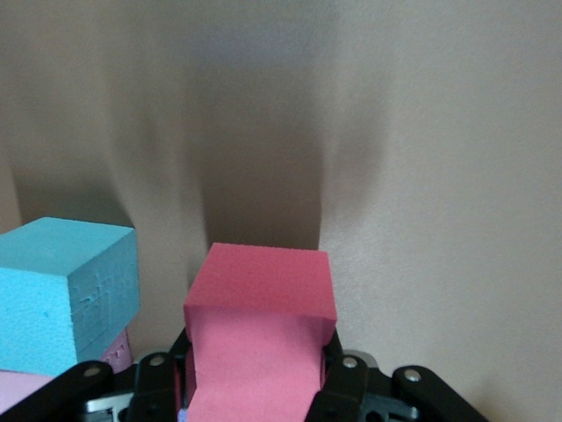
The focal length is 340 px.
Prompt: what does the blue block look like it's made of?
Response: It looks like foam, with a slightly pitted surface.

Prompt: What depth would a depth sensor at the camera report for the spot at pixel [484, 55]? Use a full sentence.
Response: From the viewpoint of this photo, the spot at pixel [484, 55] is 16.1 cm away.

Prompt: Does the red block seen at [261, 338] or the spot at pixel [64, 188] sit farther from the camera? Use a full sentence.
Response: Of the pair the red block seen at [261, 338] and the spot at pixel [64, 188], the one farther out is the spot at pixel [64, 188].

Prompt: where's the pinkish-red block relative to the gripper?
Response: between the black gripper fingers

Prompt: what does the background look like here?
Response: It's a plain, pale greyish surface with soft dark shadows on it.

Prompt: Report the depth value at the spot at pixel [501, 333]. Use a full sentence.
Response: The camera is separated from the spot at pixel [501, 333] by 20.7 cm.

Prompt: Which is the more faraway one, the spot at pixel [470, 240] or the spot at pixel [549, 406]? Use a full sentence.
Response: For the spot at pixel [470, 240] versus the spot at pixel [549, 406], the deeper object is the spot at pixel [549, 406].

